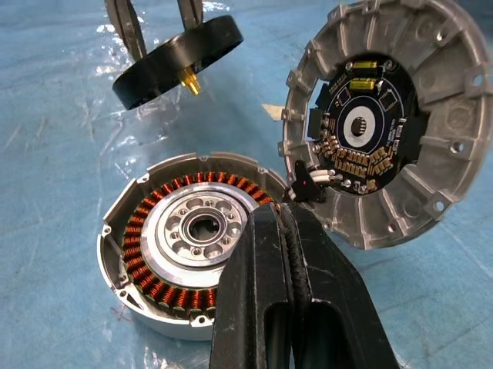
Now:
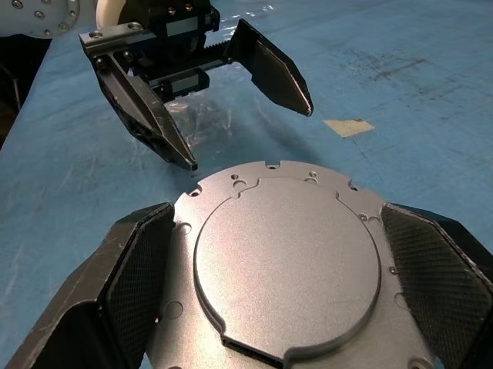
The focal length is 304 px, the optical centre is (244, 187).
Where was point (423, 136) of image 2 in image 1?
hidden
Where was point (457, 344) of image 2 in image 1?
on the gripper
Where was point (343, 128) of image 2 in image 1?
[276, 113]
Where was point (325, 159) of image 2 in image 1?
[257, 137]
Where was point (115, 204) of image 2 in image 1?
[64, 163]
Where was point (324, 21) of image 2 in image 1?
[278, 10]
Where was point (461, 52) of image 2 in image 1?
hidden
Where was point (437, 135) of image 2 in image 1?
hidden
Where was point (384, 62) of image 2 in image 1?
hidden
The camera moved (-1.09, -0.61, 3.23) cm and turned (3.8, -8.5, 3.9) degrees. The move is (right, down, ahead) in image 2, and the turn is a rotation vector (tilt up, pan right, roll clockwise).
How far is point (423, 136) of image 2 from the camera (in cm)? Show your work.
Same point in image 1: hidden, so can't triangulate
Estimated depth ~ 20.1 cm
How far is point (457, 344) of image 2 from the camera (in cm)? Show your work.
Same point in image 1: it moves with the camera, so can't triangulate
Estimated depth ~ 6.2 cm
